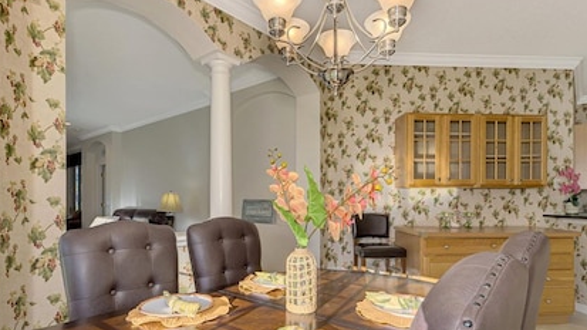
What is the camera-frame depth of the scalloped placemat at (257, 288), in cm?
157.4
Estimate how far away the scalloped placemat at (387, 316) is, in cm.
124.8
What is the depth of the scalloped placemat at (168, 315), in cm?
119.6
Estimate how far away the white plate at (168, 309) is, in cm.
130.0
